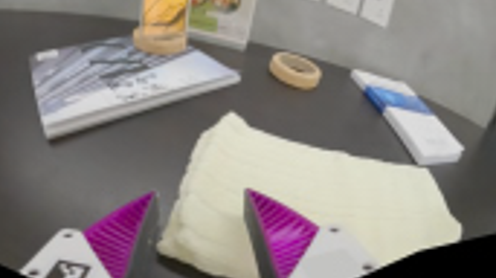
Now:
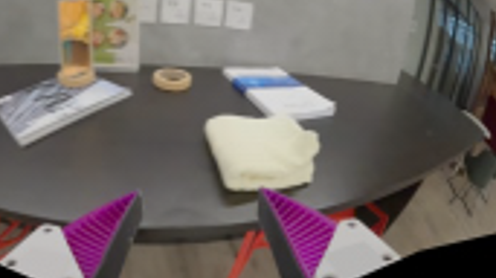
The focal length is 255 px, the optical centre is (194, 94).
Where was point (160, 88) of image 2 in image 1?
[279, 79]
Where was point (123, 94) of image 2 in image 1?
[231, 77]
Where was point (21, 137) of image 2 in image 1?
[50, 122]
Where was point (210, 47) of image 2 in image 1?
[339, 39]
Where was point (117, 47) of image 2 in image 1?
[223, 11]
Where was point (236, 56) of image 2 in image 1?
[365, 58]
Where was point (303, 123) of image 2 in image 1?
[438, 168]
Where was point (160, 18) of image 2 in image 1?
out of view
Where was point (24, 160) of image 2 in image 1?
[42, 165]
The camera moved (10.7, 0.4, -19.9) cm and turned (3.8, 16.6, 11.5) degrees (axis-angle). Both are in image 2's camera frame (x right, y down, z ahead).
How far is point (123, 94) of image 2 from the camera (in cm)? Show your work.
In image 1: (231, 77)
Lens distortion: small
With the camera's turn undone = (231, 77) rotated by (-3.8, -16.6, -11.5) degrees = (155, 94)
Parallax in x = 155 - 123 = 32 px
Pixels from centre = 155 - 194 = -39 px
Depth = (focal length · move right - pixels from centre · move ahead) / parallax = (255 · 10.7 - (-39) · (-19.9)) / 32 = (2728.5 - 776.1) / 32 = 1952.4 / 32 = 61.0 cm
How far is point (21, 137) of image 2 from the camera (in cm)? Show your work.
In image 1: (50, 122)
Lens distortion: too large to triangulate
Depth by eye ≈ 39.5 cm
